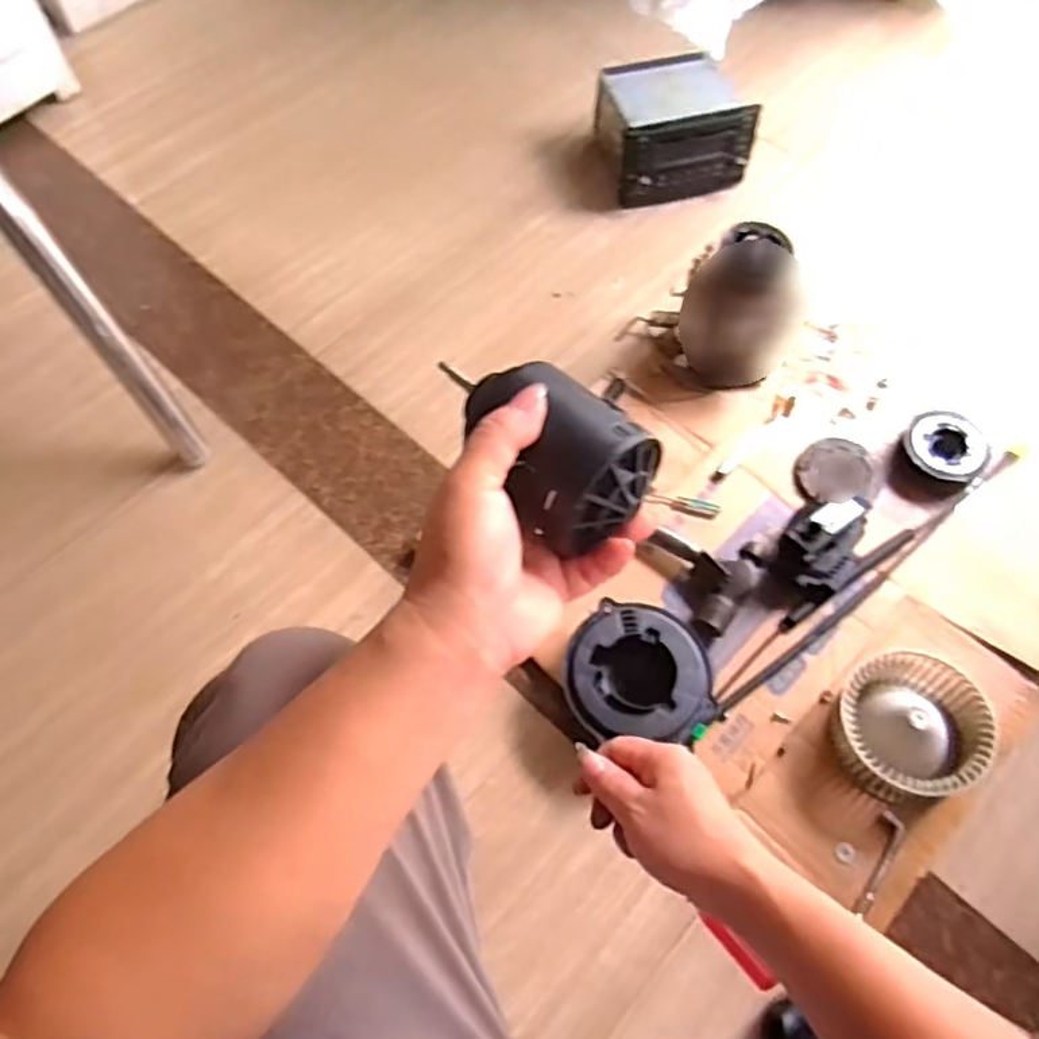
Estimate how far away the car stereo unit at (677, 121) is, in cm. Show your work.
Opposite edges: (593, 128), (757, 128)
True size: about 25.5 cm
Size in pixels = 757 - 593 = 164 px
Focal length: about 790 px
Depth = focal length * true size / size in pixels = 790 * 25.5 / 164 = 122.8 cm
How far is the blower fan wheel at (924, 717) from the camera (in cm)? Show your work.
Opposite edges: (830, 727), (997, 727)
True size: about 17.2 cm
Size in pixels = 997 - 830 = 167 px
Depth = focal length * true size / size in pixels = 790 * 17.2 / 167 = 81.4 cm
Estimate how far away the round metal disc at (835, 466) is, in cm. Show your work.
Opposite edges: (792, 470), (877, 470)
True size: about 10.6 cm
Size in pixels = 877 - 792 = 85 px
Depth = focal length * true size / size in pixels = 790 * 10.6 / 85 = 98.5 cm
